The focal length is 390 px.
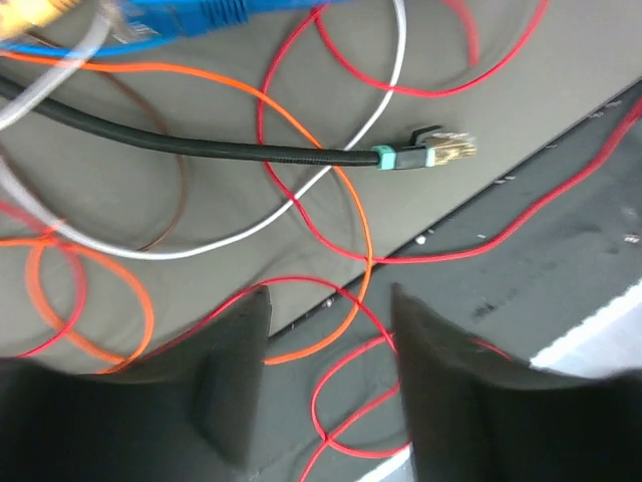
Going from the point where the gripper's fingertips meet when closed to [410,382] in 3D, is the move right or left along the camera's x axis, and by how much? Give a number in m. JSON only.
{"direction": "right", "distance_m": 0.021}

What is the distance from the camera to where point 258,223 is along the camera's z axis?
0.17 meters

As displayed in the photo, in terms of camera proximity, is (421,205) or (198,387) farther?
(421,205)

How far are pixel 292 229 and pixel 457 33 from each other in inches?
4.11

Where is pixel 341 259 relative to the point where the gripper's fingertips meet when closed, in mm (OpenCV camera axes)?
(6, -11, 33)

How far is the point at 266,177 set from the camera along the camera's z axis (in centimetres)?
15.9

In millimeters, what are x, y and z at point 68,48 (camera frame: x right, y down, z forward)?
(-83, -62, 125)

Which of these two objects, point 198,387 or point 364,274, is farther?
point 364,274

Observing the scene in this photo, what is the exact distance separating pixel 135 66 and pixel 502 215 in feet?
0.56

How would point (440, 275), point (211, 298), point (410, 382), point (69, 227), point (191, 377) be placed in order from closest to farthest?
point (191, 377)
point (410, 382)
point (69, 227)
point (211, 298)
point (440, 275)

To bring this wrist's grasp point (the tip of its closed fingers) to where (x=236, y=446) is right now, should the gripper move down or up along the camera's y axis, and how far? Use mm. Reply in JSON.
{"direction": "down", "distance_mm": 29}

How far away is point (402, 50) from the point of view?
5.96 inches

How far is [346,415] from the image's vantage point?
0.711ft

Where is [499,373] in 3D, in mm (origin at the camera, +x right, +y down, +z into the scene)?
(29, 22, 66)

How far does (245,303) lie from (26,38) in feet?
0.35

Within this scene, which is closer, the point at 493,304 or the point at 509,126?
the point at 509,126

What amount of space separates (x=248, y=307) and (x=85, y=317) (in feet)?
0.30

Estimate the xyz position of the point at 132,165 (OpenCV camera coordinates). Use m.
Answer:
(-0.072, -0.028, 0.145)

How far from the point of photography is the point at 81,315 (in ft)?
0.53

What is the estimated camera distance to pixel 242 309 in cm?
11.5

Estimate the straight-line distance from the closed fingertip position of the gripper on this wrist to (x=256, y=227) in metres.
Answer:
0.04

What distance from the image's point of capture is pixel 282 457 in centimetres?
21.7

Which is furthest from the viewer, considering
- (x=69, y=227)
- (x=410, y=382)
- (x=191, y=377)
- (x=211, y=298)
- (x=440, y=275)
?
(x=440, y=275)

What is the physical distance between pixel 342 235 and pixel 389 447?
0.14 metres

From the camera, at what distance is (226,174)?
15.4cm

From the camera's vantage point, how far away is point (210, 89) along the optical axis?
14.2cm
